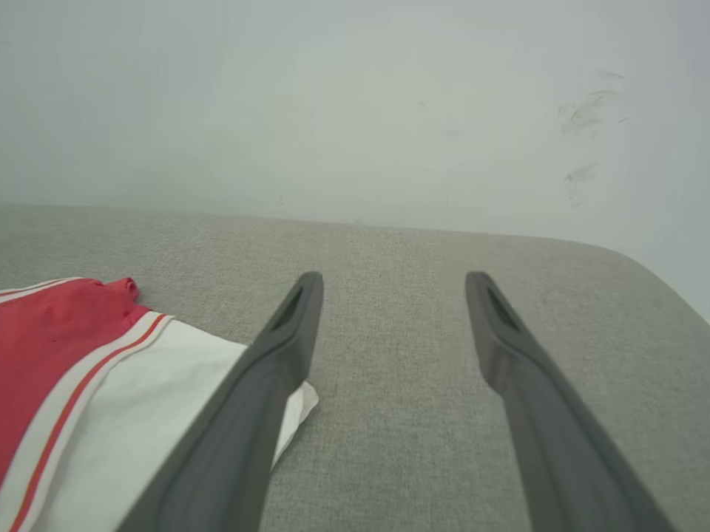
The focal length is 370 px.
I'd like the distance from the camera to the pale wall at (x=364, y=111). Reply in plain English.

It's about 52.5cm away.

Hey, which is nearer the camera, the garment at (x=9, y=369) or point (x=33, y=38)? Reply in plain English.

the garment at (x=9, y=369)

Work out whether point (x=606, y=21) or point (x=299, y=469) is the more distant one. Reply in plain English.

Looks like point (x=606, y=21).

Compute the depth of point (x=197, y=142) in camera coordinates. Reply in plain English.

57.8cm, roughly.

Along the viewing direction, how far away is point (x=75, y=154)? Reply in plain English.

Somewhere near 61.1cm.

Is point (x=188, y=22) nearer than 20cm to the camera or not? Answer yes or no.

No

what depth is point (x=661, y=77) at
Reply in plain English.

45.1cm.

